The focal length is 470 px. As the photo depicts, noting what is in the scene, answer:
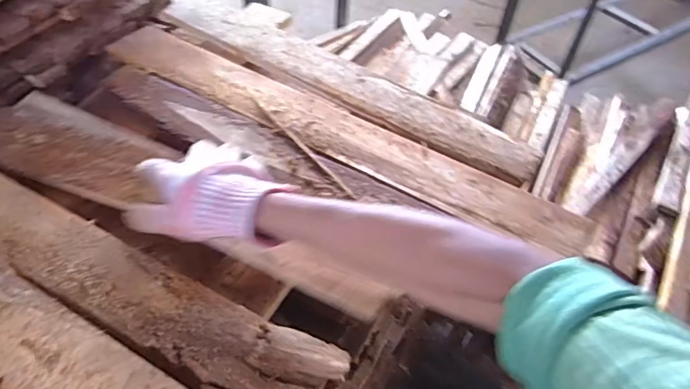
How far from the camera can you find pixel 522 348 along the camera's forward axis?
0.286 metres

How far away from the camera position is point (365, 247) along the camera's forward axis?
1.221 feet

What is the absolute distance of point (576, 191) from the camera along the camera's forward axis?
3.236 feet

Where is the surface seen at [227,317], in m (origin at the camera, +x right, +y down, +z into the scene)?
(-0.099, 0.103, 0.396)

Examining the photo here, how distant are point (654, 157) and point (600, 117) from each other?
219 mm

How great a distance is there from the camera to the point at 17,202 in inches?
18.54

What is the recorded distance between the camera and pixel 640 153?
1012mm

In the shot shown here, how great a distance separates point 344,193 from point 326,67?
21.9 cm

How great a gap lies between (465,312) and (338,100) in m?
0.347

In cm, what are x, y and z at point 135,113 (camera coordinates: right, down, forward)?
(-25.5, -9.8, 57.2)

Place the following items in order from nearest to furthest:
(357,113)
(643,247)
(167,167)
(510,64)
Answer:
1. (167,167)
2. (357,113)
3. (643,247)
4. (510,64)

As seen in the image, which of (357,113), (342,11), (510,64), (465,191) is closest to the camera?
(465,191)

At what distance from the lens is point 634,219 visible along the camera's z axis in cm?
90.7

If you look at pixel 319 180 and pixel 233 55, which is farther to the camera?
pixel 233 55

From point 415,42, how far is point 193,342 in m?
1.213

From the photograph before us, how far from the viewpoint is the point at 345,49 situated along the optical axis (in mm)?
1354

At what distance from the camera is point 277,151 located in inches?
21.14

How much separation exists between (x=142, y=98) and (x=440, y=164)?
0.377m

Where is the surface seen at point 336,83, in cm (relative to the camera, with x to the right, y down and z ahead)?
(-1.1, -14.6, 61.8)

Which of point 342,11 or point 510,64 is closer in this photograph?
point 510,64

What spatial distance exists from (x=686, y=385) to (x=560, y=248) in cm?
25.4

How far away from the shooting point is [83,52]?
2.152ft

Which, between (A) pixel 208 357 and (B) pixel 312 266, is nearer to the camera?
(A) pixel 208 357
